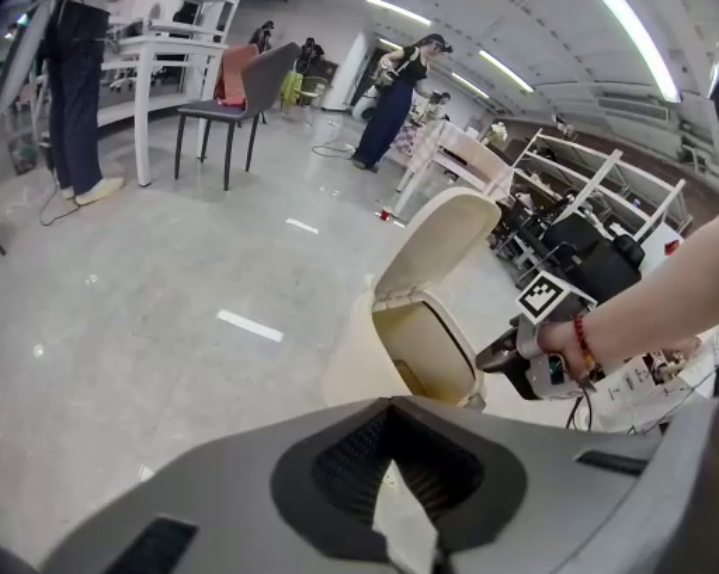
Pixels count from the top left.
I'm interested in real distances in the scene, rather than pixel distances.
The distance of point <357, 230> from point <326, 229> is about 0.6 ft.
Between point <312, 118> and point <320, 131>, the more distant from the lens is point <312, 118>.
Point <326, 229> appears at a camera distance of 3.7 ft.
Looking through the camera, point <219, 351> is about 1.8 ft away.
